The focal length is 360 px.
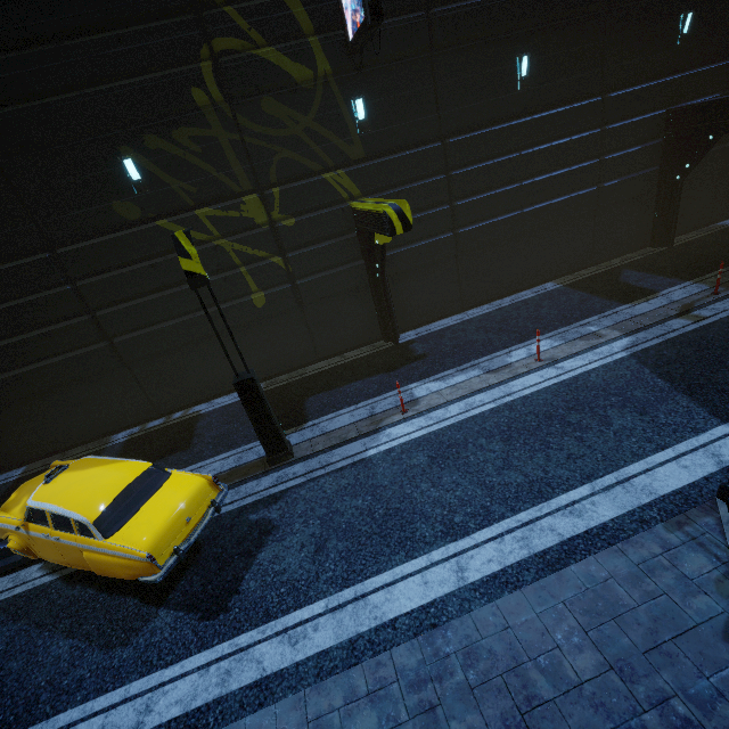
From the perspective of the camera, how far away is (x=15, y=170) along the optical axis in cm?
934

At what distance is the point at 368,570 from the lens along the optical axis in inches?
245

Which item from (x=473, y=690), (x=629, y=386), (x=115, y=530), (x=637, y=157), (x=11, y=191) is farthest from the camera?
(x=637, y=157)

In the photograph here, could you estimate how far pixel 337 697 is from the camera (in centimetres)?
481

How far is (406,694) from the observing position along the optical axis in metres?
4.67

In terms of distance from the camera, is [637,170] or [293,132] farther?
[637,170]

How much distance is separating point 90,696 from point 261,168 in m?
12.1

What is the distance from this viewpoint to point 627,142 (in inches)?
521

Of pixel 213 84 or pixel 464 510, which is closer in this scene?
pixel 464 510

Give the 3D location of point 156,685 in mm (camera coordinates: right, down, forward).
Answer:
(-3123, 4818, 5477)

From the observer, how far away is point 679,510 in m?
5.80

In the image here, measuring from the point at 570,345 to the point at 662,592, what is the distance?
6.92 meters

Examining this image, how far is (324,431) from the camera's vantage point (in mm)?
9938

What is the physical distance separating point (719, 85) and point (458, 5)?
35.2 feet

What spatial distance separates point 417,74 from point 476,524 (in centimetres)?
1225

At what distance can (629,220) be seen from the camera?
14.9 m

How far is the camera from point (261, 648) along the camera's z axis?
18.2ft

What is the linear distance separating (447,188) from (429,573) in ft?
37.2

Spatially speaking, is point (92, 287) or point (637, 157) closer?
point (92, 287)

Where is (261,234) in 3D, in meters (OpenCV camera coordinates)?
(-3.19, -4.03, 11.27)

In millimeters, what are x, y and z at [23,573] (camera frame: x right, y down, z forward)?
(-7583, 4646, 8102)

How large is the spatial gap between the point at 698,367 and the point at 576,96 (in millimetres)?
9890

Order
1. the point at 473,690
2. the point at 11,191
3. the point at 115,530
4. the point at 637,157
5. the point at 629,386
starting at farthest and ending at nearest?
1. the point at 637,157
2. the point at 11,191
3. the point at 629,386
4. the point at 115,530
5. the point at 473,690
